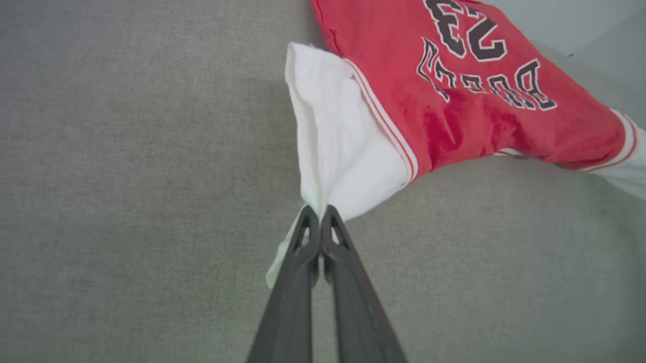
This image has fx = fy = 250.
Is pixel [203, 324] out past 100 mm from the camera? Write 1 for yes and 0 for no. 1
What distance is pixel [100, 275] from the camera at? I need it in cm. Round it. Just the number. 16
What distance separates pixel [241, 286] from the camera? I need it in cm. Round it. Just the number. 19
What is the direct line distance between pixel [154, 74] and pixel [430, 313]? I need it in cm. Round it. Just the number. 31
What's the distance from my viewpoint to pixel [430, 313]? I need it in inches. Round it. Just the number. 8
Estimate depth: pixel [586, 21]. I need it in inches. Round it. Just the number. 18
